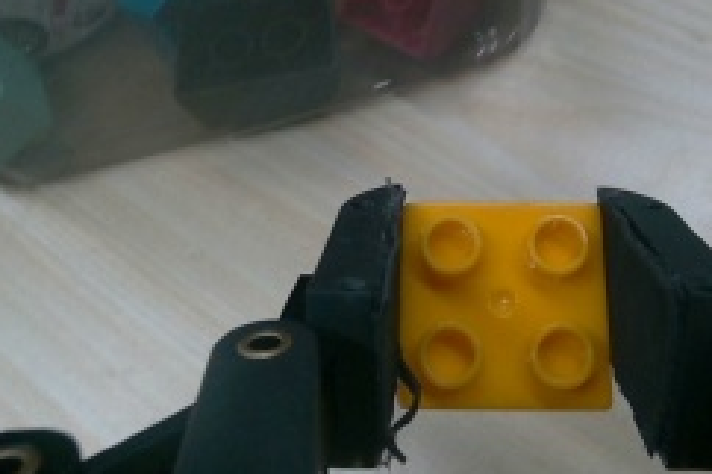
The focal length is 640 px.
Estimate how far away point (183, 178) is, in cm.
20.0
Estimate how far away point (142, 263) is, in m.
0.189
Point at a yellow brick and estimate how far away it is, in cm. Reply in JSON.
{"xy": [501, 266], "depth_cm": 9.5}
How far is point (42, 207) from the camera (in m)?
0.202
